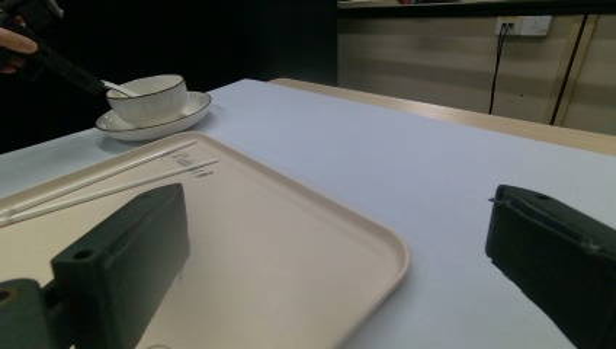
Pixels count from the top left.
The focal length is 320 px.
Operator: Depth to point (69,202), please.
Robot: 13.4 inches, roughly.
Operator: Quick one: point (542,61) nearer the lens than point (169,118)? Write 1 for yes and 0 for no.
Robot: 0
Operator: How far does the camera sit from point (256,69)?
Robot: The depth is 43.3 inches.
